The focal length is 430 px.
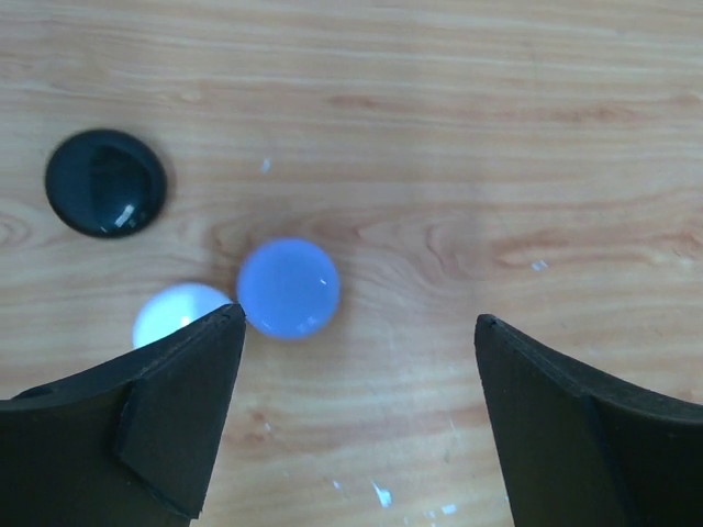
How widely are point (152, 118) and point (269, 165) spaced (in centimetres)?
5.9

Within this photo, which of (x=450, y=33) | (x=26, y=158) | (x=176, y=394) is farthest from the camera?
(x=450, y=33)

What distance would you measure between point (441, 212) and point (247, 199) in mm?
104

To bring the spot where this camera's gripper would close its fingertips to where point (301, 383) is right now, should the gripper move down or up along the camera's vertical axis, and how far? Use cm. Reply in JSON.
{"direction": "down", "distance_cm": 4.3}

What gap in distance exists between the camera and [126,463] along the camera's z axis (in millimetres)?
79

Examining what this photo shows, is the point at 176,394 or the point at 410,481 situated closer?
the point at 176,394

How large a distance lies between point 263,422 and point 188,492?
0.389 ft

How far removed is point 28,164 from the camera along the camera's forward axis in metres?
0.20

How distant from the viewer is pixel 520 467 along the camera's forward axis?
0.10 m

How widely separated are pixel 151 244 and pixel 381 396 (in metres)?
0.14

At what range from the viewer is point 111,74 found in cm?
20.0

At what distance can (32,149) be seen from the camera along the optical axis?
195 millimetres

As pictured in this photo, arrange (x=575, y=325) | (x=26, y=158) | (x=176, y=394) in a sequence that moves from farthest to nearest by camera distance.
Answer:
(x=575, y=325)
(x=26, y=158)
(x=176, y=394)

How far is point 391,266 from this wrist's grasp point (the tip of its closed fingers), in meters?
0.09

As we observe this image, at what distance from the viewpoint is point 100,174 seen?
18.4 centimetres

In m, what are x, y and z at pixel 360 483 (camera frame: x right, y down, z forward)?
(0.001, 0.119, 0.235)

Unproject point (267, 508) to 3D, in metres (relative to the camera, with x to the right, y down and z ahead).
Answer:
(-0.048, 0.128, 0.225)

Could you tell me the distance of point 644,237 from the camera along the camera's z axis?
0.27m

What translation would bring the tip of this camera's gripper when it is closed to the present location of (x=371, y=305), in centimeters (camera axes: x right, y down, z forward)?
(0.8, 0.2, 8.3)

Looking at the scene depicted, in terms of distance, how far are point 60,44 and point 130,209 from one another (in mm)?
85

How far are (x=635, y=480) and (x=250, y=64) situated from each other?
0.729ft

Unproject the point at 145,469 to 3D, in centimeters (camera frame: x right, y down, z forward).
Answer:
(-4.3, 4.1, 8.5)

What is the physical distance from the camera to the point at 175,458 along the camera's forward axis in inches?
3.90

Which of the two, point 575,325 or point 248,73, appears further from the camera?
point 575,325

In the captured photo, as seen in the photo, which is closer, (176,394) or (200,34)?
(176,394)

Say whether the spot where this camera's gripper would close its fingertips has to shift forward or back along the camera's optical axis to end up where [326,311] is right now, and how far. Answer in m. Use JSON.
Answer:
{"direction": "forward", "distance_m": 0.060}

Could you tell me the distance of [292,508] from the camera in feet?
0.75
